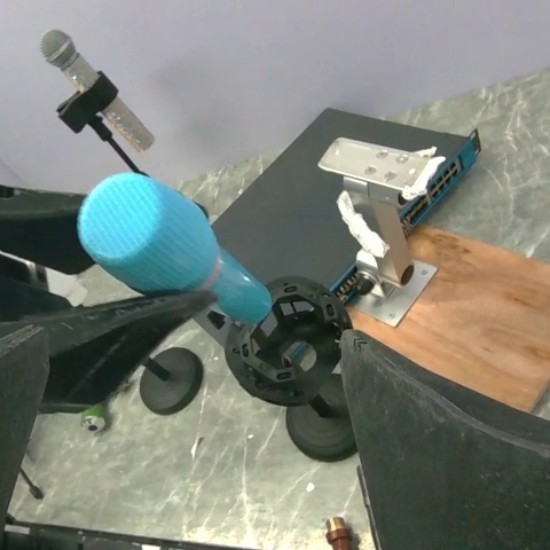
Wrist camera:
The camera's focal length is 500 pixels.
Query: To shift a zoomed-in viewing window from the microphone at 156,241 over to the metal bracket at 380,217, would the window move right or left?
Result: Right
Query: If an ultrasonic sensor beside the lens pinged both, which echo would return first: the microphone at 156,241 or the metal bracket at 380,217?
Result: The microphone
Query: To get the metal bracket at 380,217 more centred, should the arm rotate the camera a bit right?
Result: Yes
